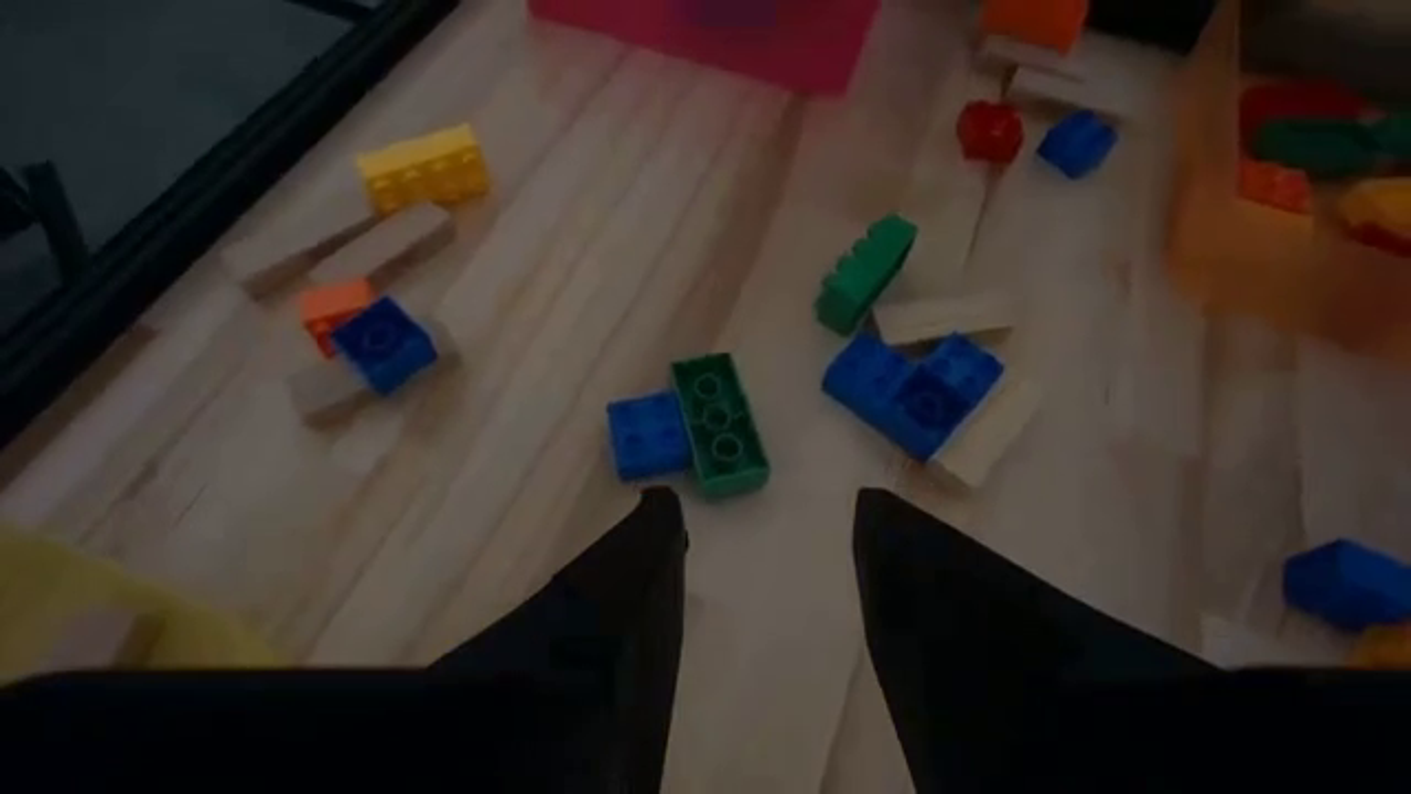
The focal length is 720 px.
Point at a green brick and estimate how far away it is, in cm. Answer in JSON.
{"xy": [728, 448], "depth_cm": 32.1}
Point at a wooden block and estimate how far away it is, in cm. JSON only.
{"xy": [413, 232], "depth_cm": 37.8}
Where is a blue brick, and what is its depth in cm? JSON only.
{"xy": [644, 420], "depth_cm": 32.5}
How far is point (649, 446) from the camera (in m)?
0.318
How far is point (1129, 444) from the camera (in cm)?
35.6
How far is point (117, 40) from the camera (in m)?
1.740
